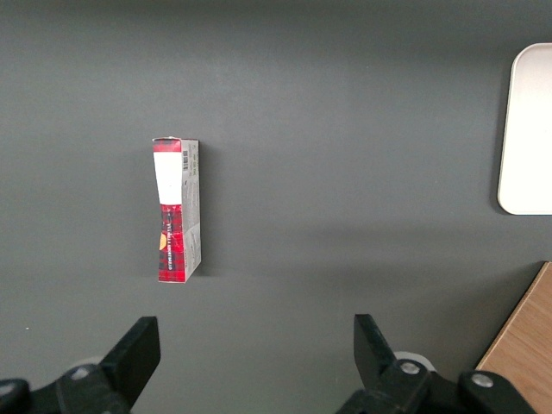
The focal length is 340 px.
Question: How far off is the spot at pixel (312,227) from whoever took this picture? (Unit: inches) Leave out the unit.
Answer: 21.8

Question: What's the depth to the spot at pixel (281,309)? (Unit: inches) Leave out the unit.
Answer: 22.8

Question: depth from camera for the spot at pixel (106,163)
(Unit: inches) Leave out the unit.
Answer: 20.8

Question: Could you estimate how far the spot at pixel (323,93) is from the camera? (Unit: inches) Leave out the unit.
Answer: 20.2

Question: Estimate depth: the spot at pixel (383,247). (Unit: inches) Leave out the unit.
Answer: 22.1

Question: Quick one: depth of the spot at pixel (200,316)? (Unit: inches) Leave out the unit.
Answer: 22.8

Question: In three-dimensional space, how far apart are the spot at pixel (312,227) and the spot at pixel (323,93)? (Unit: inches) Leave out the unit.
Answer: 8.3

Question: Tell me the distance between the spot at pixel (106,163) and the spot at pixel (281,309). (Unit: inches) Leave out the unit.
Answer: 14.8

